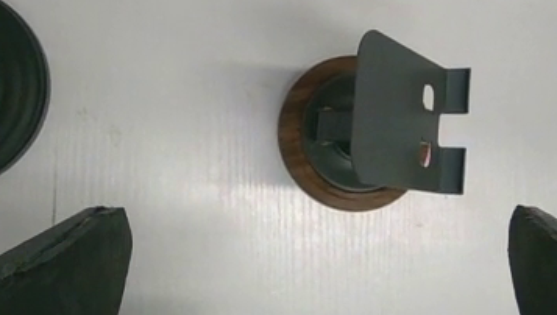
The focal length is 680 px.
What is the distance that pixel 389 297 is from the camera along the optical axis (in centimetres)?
40.9

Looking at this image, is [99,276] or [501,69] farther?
[501,69]

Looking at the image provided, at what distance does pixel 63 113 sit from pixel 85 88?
0.72 inches

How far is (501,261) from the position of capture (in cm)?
42.3

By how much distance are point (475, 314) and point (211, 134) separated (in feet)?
0.646

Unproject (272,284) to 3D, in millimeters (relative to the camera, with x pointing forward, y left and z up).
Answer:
(397, 3, -74)

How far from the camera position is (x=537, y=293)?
12.5 centimetres

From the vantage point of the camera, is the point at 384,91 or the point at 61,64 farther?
the point at 61,64

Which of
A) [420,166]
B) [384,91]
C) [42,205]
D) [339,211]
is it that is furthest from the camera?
[339,211]

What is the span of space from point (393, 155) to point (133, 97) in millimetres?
159

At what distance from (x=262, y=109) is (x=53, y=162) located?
0.394 feet

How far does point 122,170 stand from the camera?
38.6cm

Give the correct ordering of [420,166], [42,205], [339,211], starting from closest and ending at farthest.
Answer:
[420,166]
[42,205]
[339,211]

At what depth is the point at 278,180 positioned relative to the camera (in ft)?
1.317

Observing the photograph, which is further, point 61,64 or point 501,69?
point 501,69

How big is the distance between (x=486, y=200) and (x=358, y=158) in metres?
0.171

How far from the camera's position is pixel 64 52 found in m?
0.385

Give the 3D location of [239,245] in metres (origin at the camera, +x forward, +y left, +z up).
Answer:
(0.395, 0.022, -0.051)

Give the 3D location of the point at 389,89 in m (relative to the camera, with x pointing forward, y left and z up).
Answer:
(0.308, -0.051, 0.031)

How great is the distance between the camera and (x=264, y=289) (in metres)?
0.396

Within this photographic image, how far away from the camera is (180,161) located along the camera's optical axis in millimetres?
392

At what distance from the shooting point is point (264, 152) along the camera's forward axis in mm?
401

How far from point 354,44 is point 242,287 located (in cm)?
16.1
